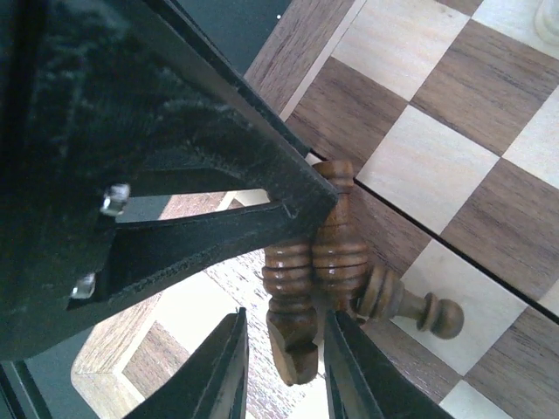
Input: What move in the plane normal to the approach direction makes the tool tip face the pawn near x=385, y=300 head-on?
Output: To point right at the pawn near x=385, y=300, I need to shift 1.1 inches to the right and 0.4 inches up.
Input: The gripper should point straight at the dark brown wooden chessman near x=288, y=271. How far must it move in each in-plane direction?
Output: Aiming the tool tip at the dark brown wooden chessman near x=288, y=271 without moving forward requires 0.0 inches to the right and 0.5 inches up.
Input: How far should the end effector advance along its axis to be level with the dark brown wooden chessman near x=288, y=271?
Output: In the pointing direction, the distance still to close between the jaws and the dark brown wooden chessman near x=288, y=271 is 0.4 inches.
